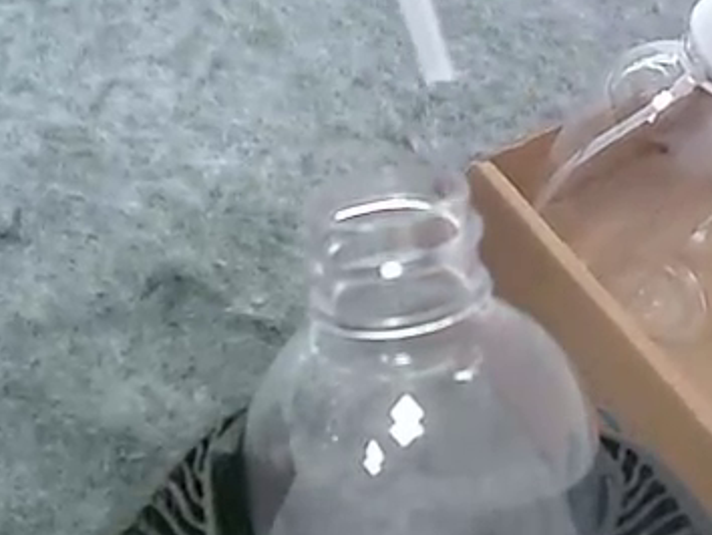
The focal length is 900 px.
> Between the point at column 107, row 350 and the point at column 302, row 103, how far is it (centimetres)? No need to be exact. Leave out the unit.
10
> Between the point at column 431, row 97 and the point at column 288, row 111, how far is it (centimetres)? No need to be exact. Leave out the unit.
5
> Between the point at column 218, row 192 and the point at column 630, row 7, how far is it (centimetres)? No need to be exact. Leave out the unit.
23
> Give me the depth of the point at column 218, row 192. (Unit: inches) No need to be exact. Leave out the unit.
10
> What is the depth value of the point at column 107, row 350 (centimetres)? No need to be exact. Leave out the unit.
22
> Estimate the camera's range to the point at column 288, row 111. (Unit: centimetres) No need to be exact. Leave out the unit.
28
